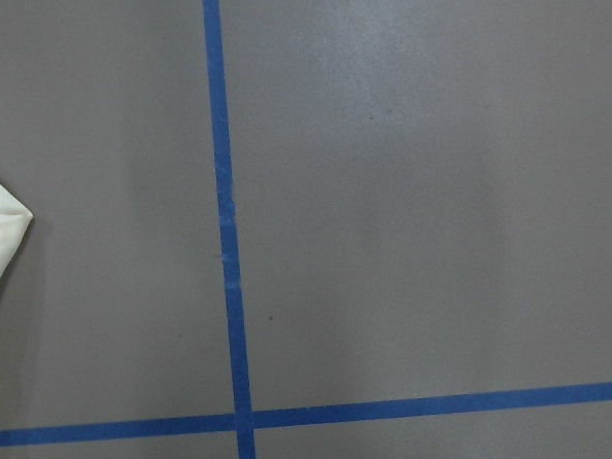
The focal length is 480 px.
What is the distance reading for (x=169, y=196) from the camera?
0.285 m

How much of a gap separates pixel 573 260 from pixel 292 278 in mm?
158

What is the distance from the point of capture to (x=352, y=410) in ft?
0.886

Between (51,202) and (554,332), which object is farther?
(51,202)

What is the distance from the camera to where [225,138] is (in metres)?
0.284

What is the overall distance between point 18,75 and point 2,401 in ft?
0.658

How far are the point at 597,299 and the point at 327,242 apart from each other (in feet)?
0.503

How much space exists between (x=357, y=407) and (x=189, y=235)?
0.139 meters

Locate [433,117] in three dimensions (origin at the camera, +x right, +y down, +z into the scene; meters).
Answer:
(0.074, -0.065, 0.276)

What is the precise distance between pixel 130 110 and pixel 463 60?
20.0cm

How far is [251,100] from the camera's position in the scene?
284mm

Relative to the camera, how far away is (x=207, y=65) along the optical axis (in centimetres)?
28.8

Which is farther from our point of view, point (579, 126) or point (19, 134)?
point (19, 134)

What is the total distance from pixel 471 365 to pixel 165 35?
0.265m

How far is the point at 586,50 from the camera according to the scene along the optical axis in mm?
271

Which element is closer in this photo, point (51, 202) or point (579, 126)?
point (579, 126)

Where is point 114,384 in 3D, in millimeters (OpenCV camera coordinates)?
(-113, 92, 281)

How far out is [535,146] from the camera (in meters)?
0.270

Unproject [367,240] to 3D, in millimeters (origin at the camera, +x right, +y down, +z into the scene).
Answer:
(35, 6, 275)

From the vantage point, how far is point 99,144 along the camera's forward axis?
290mm

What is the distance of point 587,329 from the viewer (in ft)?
0.863
